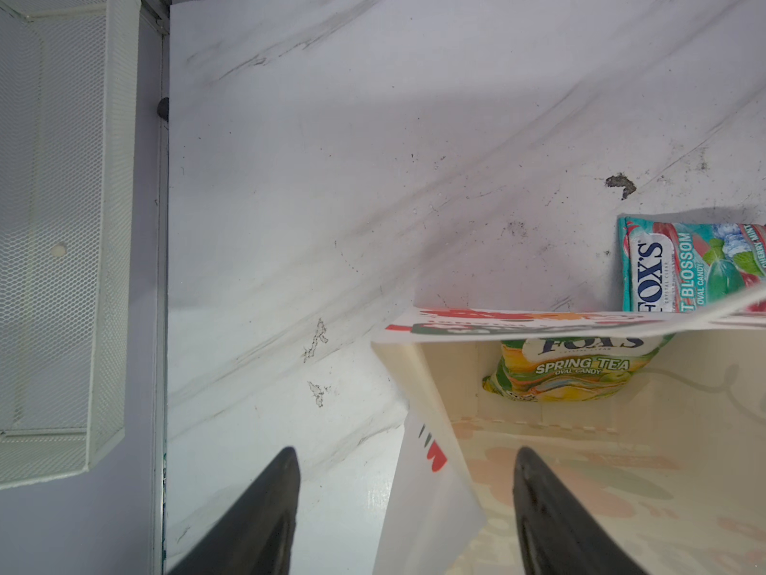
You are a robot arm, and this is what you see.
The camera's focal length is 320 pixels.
Advance the TCP 7 in along its approach direction: would it remain short of the dark stain at (x=616, y=180)? Format: JSON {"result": true}
Relative to where the hand is now, is the dark stain at (x=616, y=180) left or right? Format: JSON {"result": "right"}
in gripper frame, up/down to the dark stain at (x=616, y=180)? I need it in inches. Format: JSON Use signs: + is up. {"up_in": 0.9}
